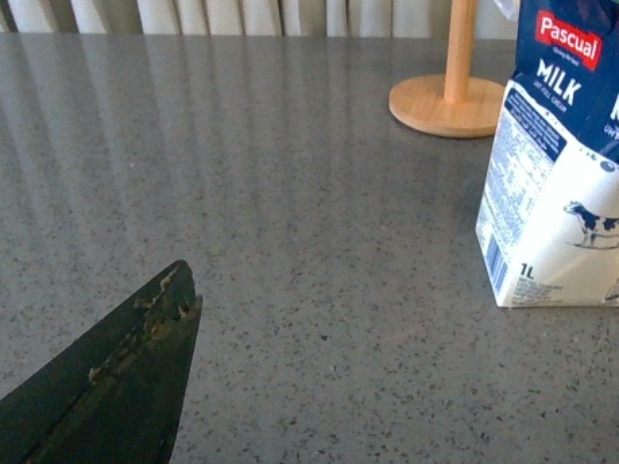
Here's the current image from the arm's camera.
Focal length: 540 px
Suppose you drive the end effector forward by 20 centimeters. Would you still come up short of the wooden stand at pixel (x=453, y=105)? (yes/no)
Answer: Yes
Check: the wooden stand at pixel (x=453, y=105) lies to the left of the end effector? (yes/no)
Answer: No
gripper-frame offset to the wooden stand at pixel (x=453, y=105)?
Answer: Right: 7.7 centimeters, down: 14.4 centimeters and forward: 38.4 centimeters
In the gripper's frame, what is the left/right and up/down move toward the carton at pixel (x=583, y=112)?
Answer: Right: 9.1 centimeters and down: 3.6 centimeters
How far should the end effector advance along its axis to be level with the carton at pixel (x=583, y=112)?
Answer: ~14.3 centimeters
